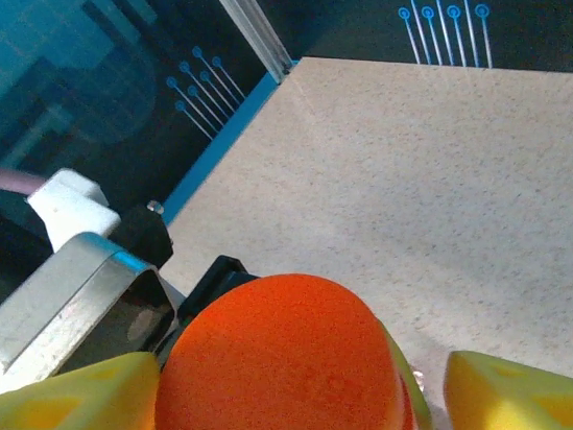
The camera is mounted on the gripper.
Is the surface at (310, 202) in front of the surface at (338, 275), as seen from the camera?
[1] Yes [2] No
2
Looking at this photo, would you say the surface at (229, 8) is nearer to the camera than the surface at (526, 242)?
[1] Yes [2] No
2
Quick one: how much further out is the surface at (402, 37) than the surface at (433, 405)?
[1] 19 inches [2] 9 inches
2
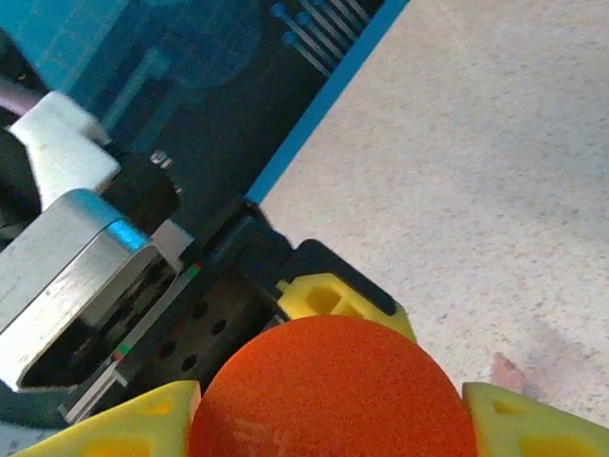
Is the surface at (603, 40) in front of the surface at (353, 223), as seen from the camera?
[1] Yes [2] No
1
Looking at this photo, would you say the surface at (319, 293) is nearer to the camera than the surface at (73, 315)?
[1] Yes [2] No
2
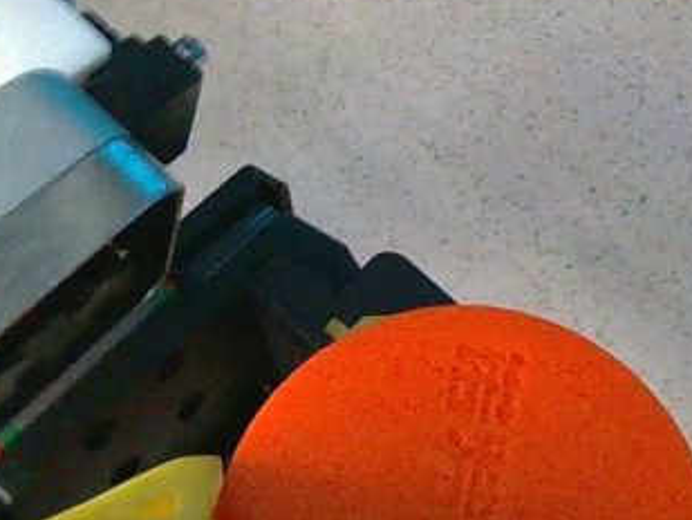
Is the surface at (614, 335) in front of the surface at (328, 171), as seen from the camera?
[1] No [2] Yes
2
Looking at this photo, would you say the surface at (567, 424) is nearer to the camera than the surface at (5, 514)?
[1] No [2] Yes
2
